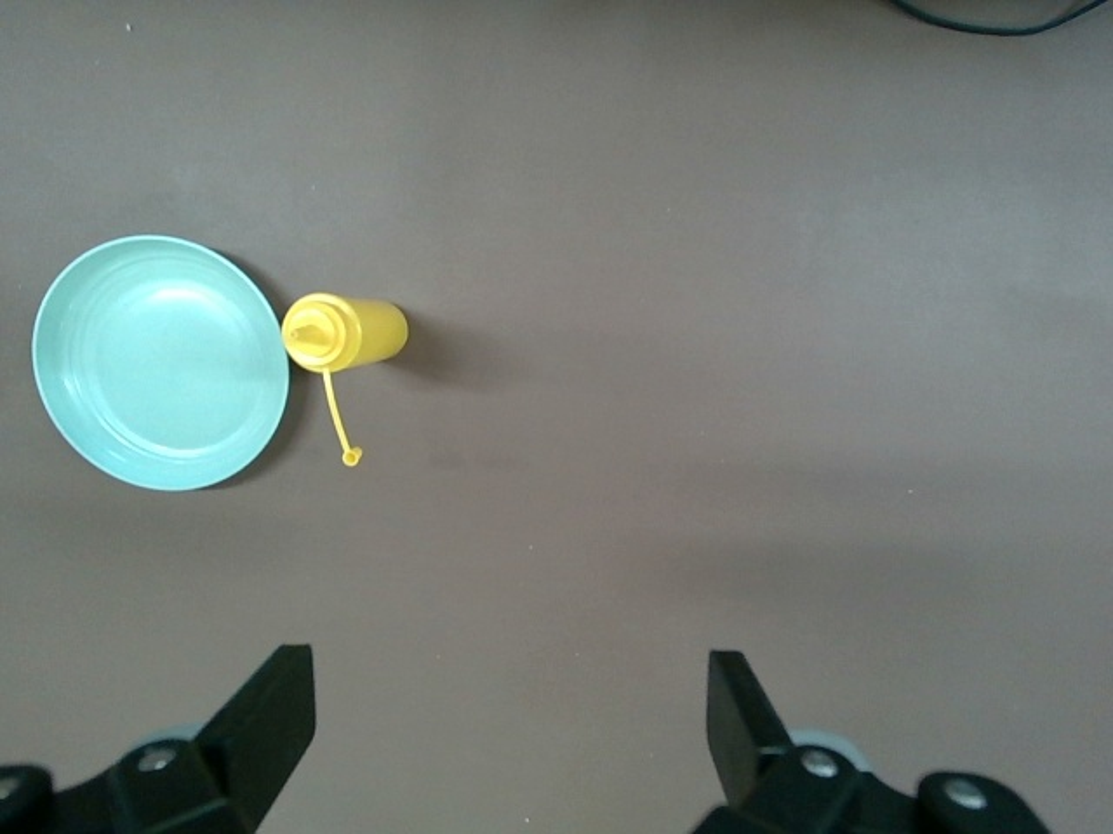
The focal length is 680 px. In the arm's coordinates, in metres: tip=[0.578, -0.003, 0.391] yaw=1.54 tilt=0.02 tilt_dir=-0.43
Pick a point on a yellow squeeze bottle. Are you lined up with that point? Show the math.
Yellow squeeze bottle: at (334, 334)
Where the gripper would land: (545, 432)
Error right in the image ≈ -0.120 m
Error up in the image ≈ 0.081 m
Image right, in the arm's axes = (cos(yaw), sin(yaw)) = (cos(1.54), sin(1.54)) = (0.031, 1.000)
Image up, in the arm's axes = (-sin(yaw), cos(yaw)) = (-1.000, 0.031)
Move = error right * image right + error up * image up = -0.120 * (0.031, 1.000) + 0.081 * (-1.000, 0.031) = (-0.085, -0.117) m
New position = tip + move = (0.578, -0.003) + (-0.085, -0.117) = (0.493, -0.120) m
Length of the move = sqrt((-0.085)^2 + (-0.117)^2) = 0.145 m
Lined up (within 0.02 m)? 0.145 >= 0.02, so no
